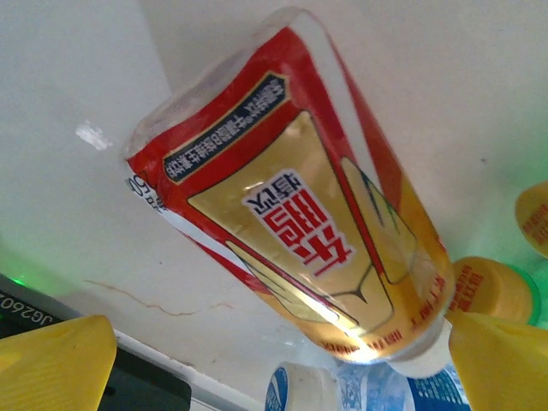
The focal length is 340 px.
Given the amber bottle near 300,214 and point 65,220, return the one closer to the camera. Pretty sure it's the amber bottle near 300,214.
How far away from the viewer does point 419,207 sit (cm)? Roughly 9.6 cm from the viewpoint.
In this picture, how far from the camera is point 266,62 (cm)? That's 6.5 cm.
